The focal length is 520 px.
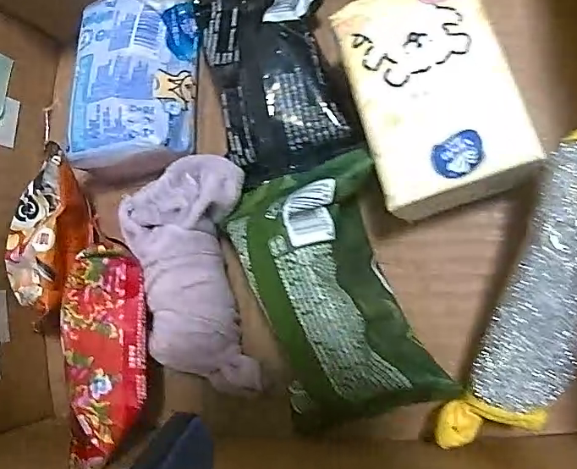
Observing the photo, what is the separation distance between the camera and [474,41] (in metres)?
0.219

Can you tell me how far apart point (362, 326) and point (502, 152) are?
10.3 cm

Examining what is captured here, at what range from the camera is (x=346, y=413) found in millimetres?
245

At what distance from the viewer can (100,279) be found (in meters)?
0.270

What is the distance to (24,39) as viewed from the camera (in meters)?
0.318

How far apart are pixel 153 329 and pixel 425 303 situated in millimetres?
144

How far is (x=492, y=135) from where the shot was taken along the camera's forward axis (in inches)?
8.22

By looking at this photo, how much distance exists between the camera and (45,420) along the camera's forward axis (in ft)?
1.060

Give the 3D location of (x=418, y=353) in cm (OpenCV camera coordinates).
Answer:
(6.1, 5.7, 24.0)

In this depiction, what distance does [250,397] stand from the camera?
276 millimetres

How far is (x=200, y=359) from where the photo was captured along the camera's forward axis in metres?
0.269

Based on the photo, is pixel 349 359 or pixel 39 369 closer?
pixel 349 359

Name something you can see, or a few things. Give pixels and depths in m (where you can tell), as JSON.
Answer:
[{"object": "silver scrubber", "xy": [551, 278]}, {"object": "yellow tissue pack", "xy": [441, 84], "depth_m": 0.221}, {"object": "black packet", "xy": [280, 75], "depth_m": 0.271}, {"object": "green packet", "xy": [339, 304], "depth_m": 0.246}, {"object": "blue pack", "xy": [132, 80], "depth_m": 0.284}, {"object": "purple cloth", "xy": [191, 262], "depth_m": 0.272}]

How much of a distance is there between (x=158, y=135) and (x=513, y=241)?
0.198m

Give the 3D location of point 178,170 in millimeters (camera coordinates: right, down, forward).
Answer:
(-61, -34, 281)

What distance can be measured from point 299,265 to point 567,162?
0.131 m
